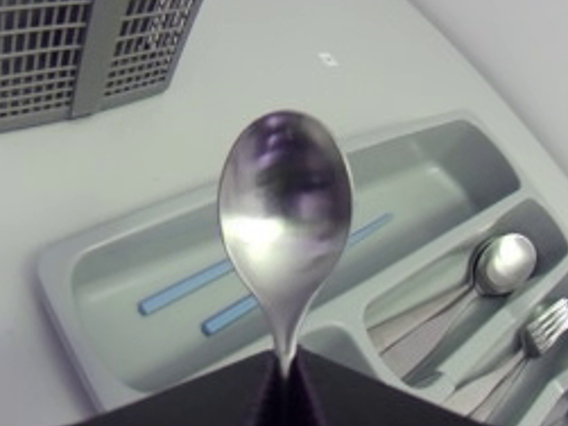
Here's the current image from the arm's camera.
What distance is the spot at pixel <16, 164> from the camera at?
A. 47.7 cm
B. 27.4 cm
B
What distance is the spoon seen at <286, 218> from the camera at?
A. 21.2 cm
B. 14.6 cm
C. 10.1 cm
C
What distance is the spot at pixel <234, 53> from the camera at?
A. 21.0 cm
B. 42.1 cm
B
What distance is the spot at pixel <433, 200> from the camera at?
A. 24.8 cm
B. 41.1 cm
B
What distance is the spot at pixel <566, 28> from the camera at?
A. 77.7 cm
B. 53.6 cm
B
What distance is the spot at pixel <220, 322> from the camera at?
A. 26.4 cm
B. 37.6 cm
A
